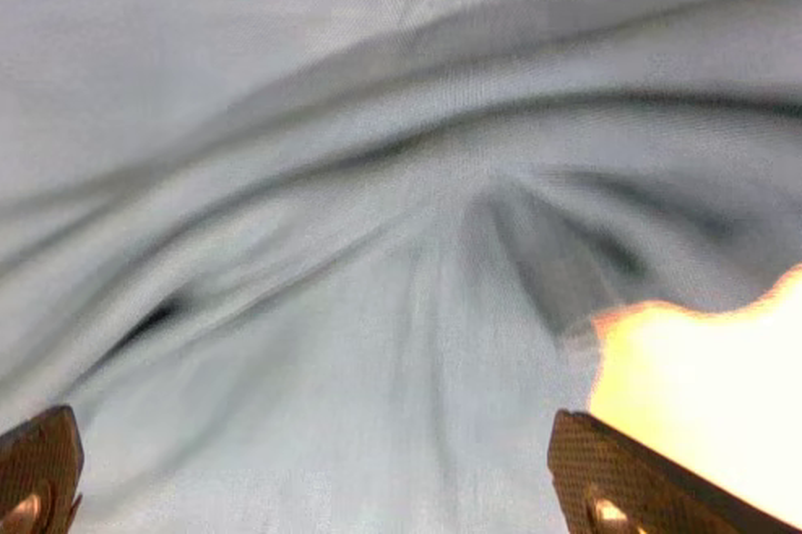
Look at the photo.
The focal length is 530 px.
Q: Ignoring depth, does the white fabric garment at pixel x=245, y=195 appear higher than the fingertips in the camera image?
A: Yes.
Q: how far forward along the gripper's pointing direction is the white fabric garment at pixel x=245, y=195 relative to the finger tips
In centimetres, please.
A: Roughly 12.1 cm ahead of the tips.
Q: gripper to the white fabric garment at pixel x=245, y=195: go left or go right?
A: The answer is left.
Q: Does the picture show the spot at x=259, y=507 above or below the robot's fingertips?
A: The spot at x=259, y=507 appears below the robot's fingertips in the picture.
